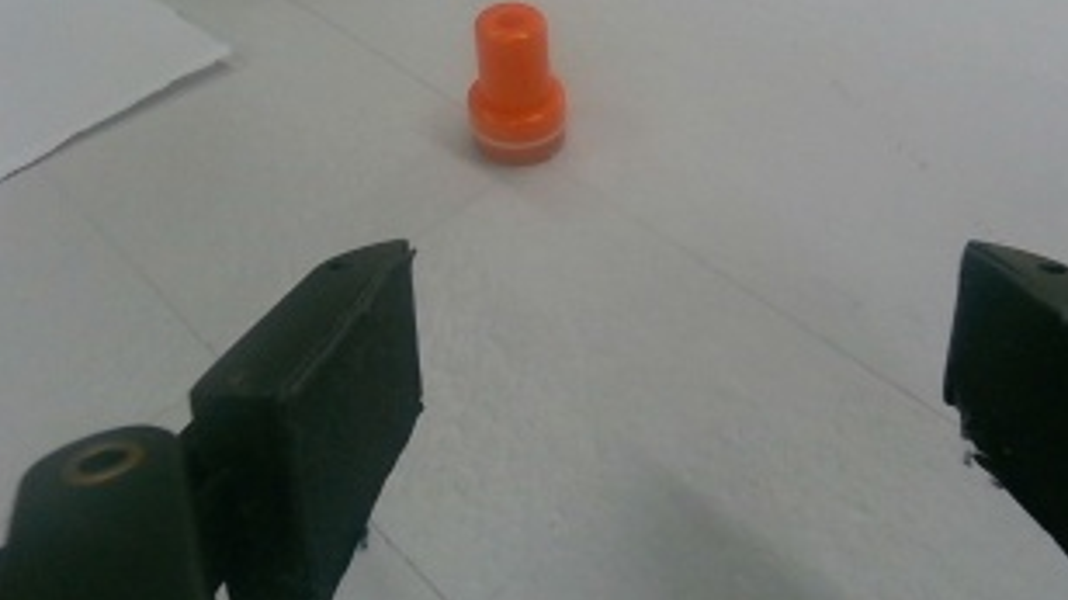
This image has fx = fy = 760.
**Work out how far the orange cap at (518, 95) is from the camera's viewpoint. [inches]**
around 7.5 inches

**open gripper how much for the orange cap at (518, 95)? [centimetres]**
around 2.2 centimetres

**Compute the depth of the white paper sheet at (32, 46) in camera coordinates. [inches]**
around 9.0 inches

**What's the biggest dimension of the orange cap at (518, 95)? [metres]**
around 0.041 metres

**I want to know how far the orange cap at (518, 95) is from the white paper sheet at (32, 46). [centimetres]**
around 16.0 centimetres

